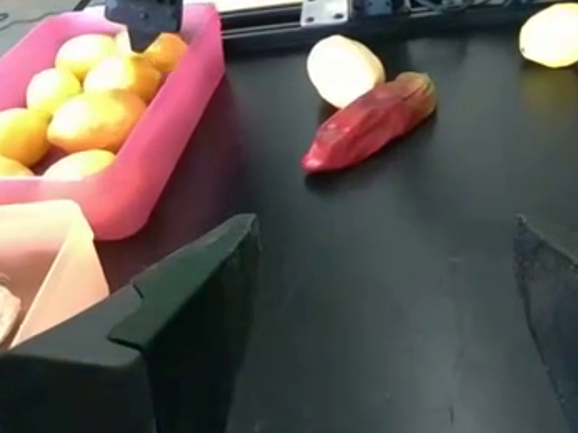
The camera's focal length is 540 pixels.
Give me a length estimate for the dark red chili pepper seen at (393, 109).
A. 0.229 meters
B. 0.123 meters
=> B
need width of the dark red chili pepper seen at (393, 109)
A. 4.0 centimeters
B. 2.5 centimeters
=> A
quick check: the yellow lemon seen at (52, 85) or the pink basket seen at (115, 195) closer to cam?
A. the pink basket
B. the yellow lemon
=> A
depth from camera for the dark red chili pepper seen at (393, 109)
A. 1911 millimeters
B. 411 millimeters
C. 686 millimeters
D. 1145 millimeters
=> B
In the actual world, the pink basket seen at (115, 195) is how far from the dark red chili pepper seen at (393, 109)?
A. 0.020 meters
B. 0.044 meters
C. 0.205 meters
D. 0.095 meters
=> C
